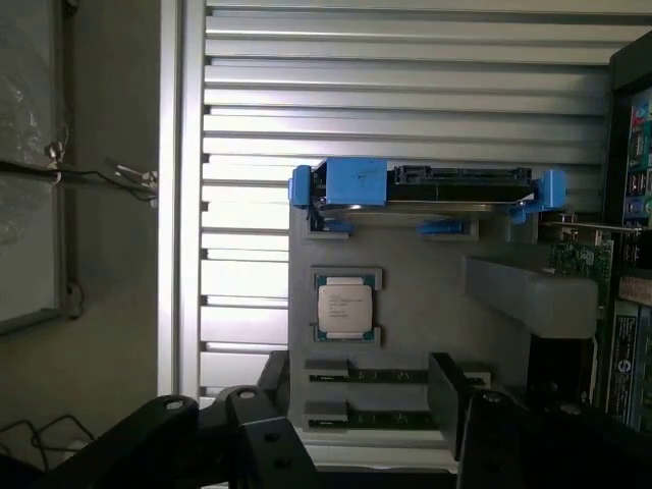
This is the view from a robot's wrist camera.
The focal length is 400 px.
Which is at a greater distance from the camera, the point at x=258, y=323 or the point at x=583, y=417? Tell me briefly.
The point at x=258, y=323, by depth.
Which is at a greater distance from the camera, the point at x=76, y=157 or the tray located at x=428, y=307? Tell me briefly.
The point at x=76, y=157, by depth.
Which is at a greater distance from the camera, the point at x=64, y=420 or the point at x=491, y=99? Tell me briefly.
The point at x=64, y=420, by depth.
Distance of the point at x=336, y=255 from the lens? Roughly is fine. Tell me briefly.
Close to 328 mm.
